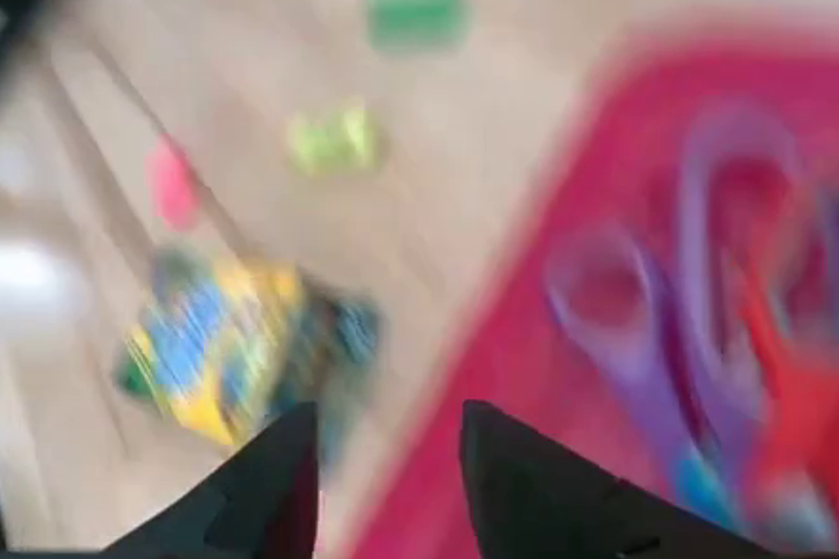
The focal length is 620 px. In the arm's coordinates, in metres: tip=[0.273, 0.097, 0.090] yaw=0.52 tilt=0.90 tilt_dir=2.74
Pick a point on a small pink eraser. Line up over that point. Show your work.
Small pink eraser: at (170, 170)
Where the gripper would land: (573, 464)
Error right in the image ~ -0.208 m
Error up in the image ~ 0.178 m
Image right, in the arm's axes = (cos(yaw), sin(yaw)) = (cos(0.52), sin(0.52)) = (0.868, 0.497)
Image up, in the arm's axes = (-sin(yaw), cos(yaw)) = (-0.497, 0.868)
Move = error right * image right + error up * image up = -0.208 * (0.868, 0.497) + 0.178 * (-0.497, 0.868) = (-0.269, 0.051) m
Goal = tip + move = (0.273, 0.097) + (-0.269, 0.051) = (0.004, 0.148) m
Distance to move = sqrt((-0.269)**2 + 0.051**2) = 0.274 m
Lined up before moving (within 0.02 m)? 0.274 >= 0.02, so no
